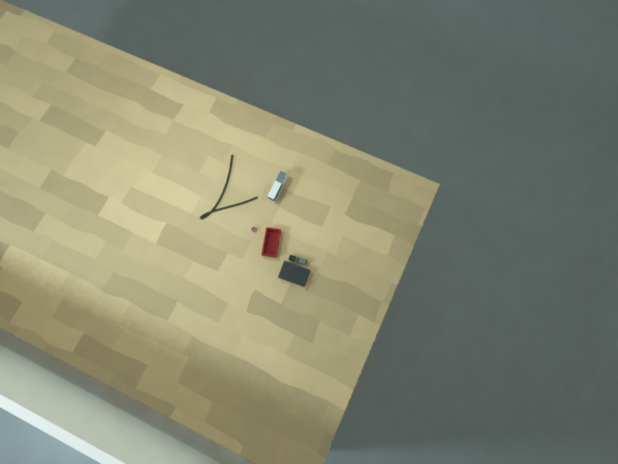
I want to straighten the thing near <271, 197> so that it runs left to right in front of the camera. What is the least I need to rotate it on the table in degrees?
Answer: 65°
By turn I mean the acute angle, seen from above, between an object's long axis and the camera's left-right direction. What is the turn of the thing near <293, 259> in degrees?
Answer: 17°
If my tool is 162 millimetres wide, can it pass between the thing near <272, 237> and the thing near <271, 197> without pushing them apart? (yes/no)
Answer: No
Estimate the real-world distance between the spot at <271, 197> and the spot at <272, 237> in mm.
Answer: 112 millimetres
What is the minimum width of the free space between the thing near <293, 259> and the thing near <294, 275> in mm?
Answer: 8 millimetres
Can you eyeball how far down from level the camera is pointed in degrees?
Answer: 75°
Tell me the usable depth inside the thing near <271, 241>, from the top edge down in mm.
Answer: 13 millimetres
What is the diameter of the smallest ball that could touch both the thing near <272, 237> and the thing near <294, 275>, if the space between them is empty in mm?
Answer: 25 millimetres
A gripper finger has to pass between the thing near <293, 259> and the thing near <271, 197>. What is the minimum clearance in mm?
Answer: 159 millimetres
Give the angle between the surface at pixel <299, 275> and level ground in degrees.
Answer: 0°
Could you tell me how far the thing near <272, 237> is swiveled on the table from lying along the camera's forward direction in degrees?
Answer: 11°
